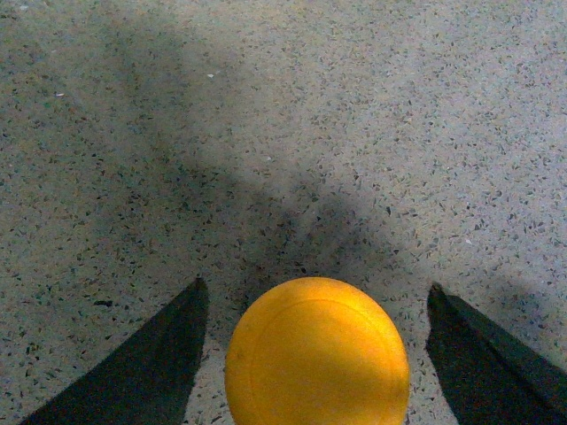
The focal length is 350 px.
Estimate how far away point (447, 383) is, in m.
0.088
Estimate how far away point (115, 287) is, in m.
0.140
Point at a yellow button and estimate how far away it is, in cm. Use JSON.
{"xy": [315, 356], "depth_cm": 6.9}
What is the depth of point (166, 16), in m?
0.200
